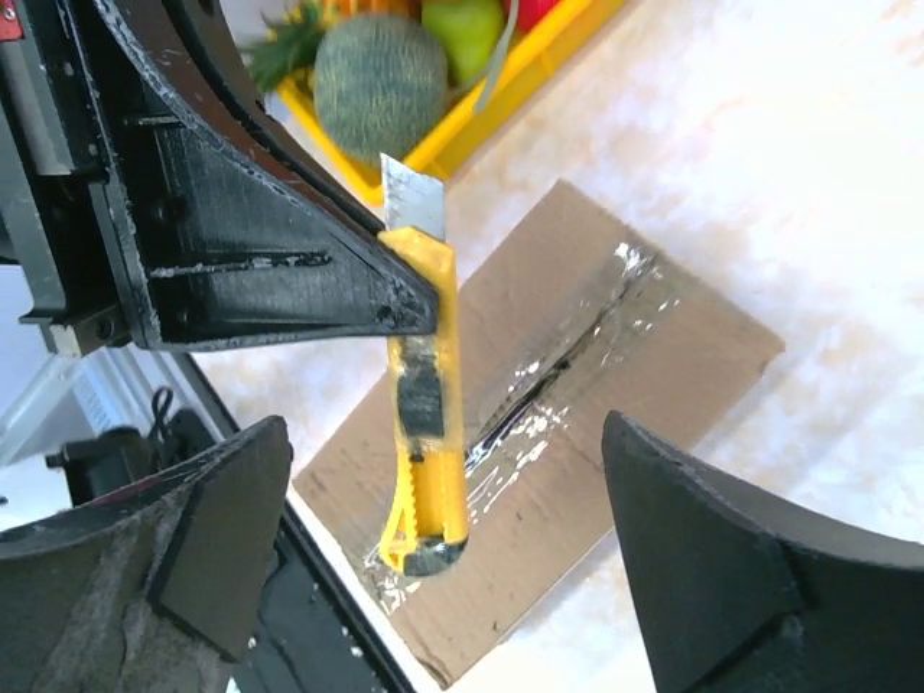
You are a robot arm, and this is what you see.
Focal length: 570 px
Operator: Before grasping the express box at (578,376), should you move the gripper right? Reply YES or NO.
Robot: YES.
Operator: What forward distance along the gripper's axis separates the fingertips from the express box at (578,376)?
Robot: 119 millimeters.
